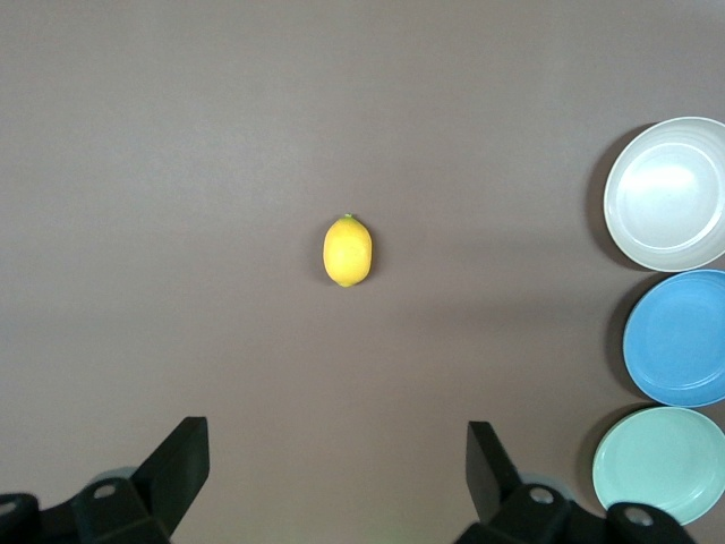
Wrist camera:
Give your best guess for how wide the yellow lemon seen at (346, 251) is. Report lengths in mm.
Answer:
64 mm
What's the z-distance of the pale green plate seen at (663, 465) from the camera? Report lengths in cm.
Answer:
64.4 cm
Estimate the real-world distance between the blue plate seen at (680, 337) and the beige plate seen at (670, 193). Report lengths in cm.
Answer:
20.4 cm
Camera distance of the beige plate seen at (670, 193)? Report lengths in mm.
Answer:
578 mm
